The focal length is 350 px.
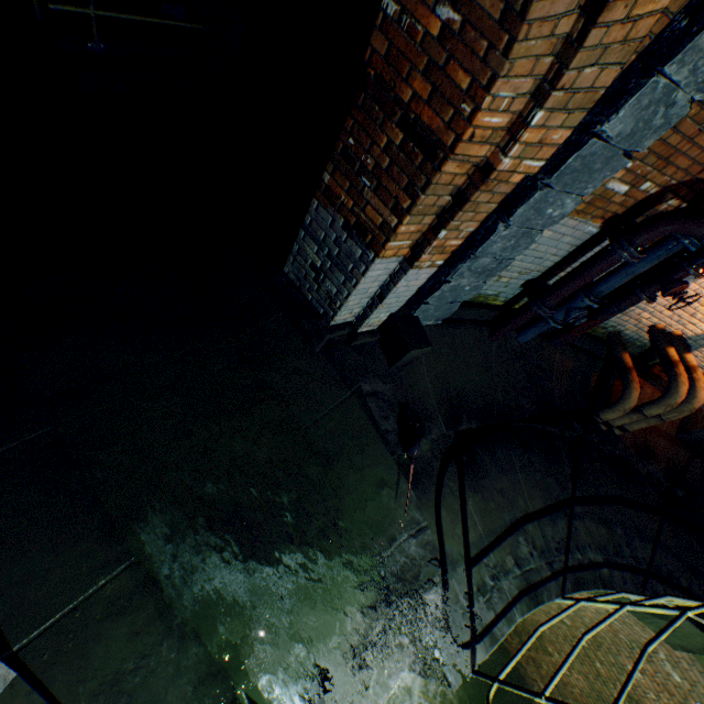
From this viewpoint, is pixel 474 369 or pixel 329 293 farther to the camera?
pixel 474 369

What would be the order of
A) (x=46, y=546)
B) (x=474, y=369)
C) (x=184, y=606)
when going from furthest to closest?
(x=474, y=369) > (x=184, y=606) > (x=46, y=546)

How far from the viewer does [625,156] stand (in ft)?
8.56

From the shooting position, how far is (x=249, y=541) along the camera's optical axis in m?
3.09

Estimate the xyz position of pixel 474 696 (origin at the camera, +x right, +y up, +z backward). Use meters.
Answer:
(3.38, -9.51, -9.71)

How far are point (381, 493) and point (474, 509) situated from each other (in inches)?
46.4

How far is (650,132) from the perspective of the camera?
2.44 meters

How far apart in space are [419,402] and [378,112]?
2929mm

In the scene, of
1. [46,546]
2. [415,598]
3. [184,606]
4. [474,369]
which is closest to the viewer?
[46,546]

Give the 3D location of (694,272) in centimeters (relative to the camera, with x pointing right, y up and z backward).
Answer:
(380, 89, -391)

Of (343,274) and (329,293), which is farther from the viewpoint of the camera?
(329,293)

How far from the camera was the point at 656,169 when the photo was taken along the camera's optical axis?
123 inches

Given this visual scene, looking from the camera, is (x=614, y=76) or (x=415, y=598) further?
(x=415, y=598)

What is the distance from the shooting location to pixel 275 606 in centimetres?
296

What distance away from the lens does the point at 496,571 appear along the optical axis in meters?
3.75

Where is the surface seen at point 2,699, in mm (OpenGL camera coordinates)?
(-1907, -1895, -1922)

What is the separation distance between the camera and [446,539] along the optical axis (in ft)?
12.1

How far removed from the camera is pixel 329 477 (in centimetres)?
363

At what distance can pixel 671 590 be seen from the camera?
4.73m

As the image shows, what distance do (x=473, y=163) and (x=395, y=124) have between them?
1.94 ft

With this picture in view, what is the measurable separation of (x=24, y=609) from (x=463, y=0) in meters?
4.31

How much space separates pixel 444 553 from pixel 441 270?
2888mm

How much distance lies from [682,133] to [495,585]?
174 inches
